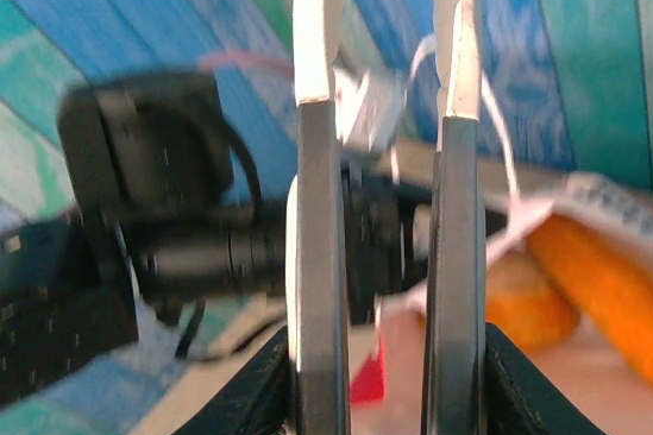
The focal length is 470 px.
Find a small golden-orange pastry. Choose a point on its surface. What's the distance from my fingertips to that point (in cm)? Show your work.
Where the fingertips would meet: pixel (388, 347), depth: about 9.6 cm
Small golden-orange pastry: pixel (607, 285), depth: about 36.9 cm
Ahead = object depth - fingertip depth = 36.9 - 9.6 = 27.3 cm
Right of the fingertips: about 17.9 cm
Down from the fingertips: about 4.5 cm
Distance = sqrt(ahead^2 + right^2 + down^2) = sqrt(27.3^2 + 17.9^2 + 4.5^2) = 33.0 cm
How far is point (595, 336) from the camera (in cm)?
44.6
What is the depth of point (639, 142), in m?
0.511
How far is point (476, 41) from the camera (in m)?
0.096
